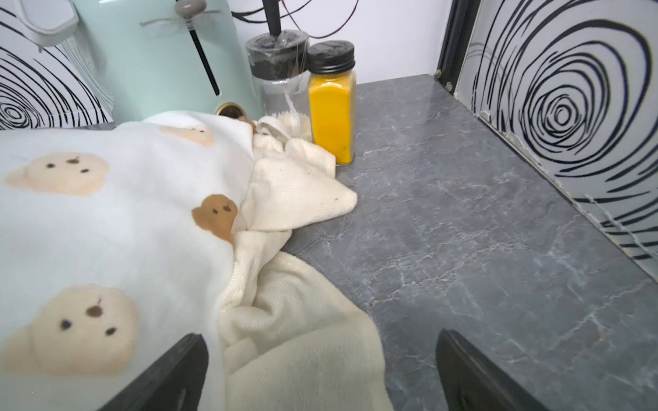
Operator: Give me the direct distance from the spot at (269, 72) to the spot at (113, 402).
[A] 15.6 cm
[B] 23.9 cm
[C] 36.7 cm
[D] 56.3 cm
Robot: [B] 23.9 cm
Operator: Length of the straight line joining the spot at (96, 107) and the spot at (51, 342)?
[A] 27.3 cm
[B] 50.8 cm
Robot: [B] 50.8 cm
Operator: Which has more distance from the camera: the spot at (100, 244) or the spot at (96, 107)?
[A] the spot at (96, 107)
[B] the spot at (100, 244)
Robot: [A] the spot at (96, 107)
Operator: how far is the spot at (100, 244) from the spot at (31, 137) in real life
[A] 14.1 cm
[B] 9.5 cm
Robot: [B] 9.5 cm
Operator: Is the spot at (359, 291) or the spot at (269, 72) the nearer one?
[A] the spot at (269, 72)
[B] the spot at (359, 291)
Robot: [B] the spot at (359, 291)
Operator: How much farther away does the spot at (31, 137) sit than the spot at (51, 342)?
[A] 2.6 cm
[B] 1.3 cm
[C] 5.4 cm
Robot: [C] 5.4 cm
Operator: Estimate the distance between the camera and the spot at (113, 402).
[A] 3.1 cm
[B] 6.1 cm
Robot: [B] 6.1 cm
